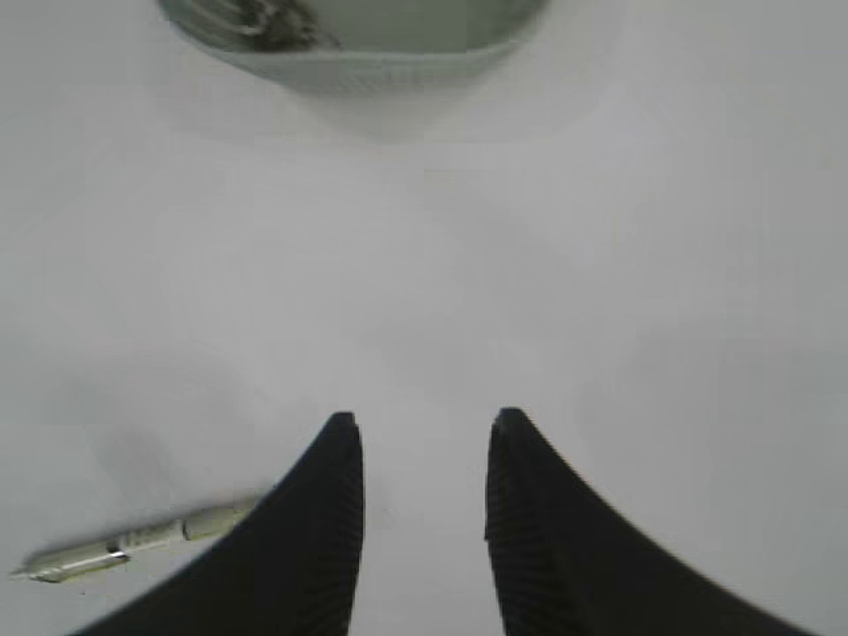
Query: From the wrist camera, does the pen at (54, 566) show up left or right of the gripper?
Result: left
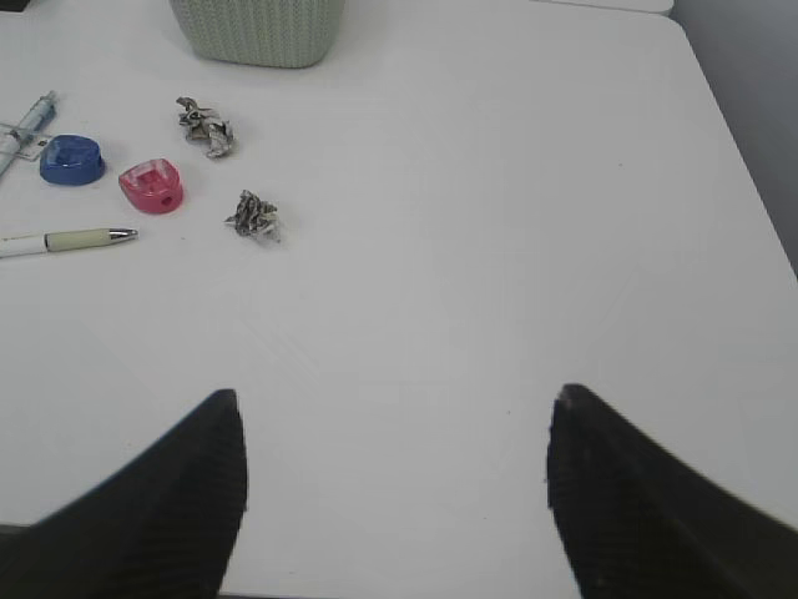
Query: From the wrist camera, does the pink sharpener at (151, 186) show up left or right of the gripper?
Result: left
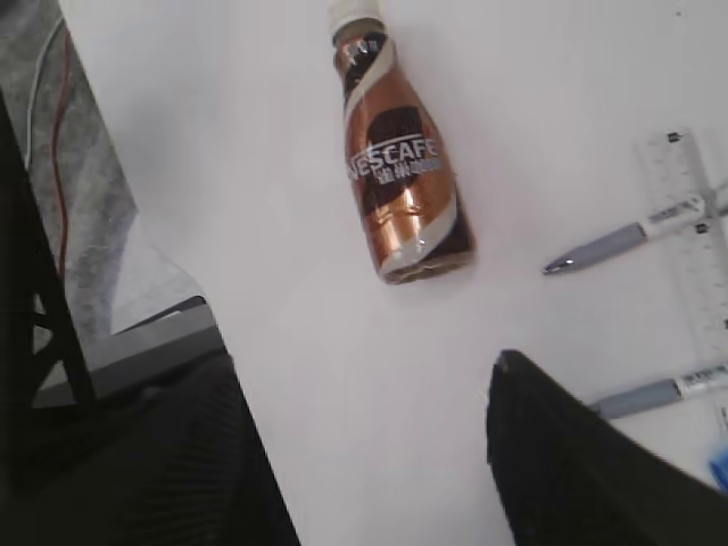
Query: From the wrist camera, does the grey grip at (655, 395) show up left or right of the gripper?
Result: right
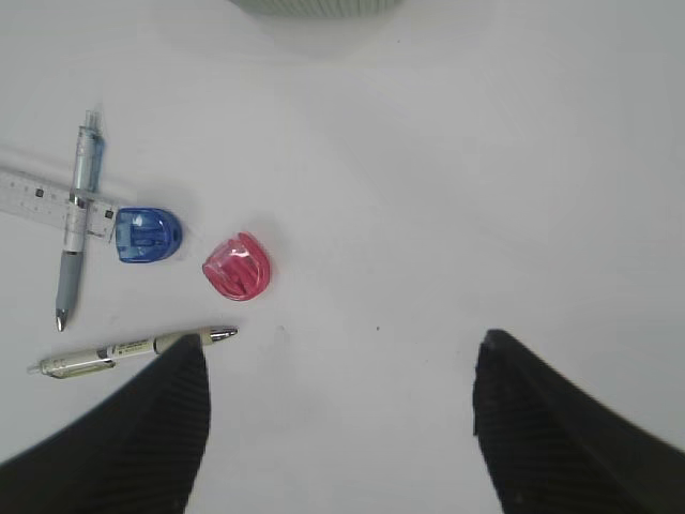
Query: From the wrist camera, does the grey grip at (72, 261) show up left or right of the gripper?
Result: left
